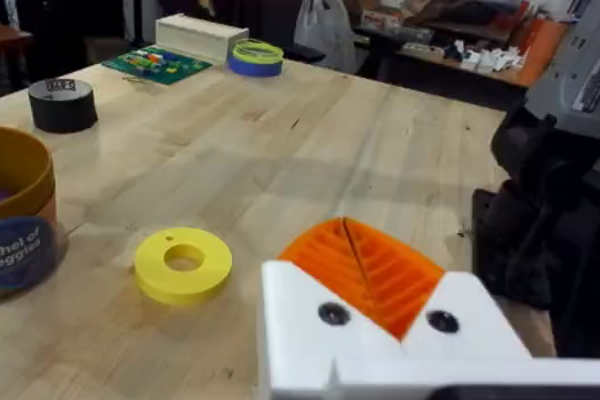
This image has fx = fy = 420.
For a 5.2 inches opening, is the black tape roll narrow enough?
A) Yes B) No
A
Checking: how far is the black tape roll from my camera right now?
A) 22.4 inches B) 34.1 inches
A
